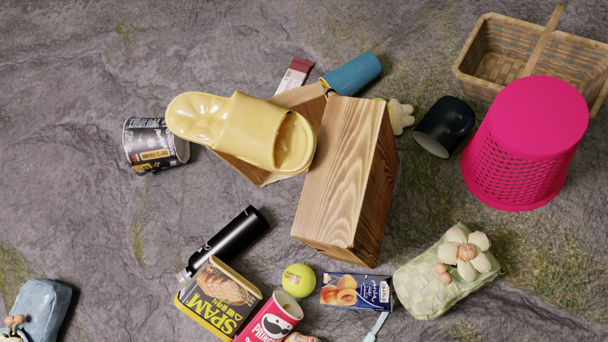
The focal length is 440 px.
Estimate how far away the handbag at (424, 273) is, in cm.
74.6
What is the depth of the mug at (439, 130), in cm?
82.3
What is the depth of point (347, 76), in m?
0.899
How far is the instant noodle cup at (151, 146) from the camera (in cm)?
99.1
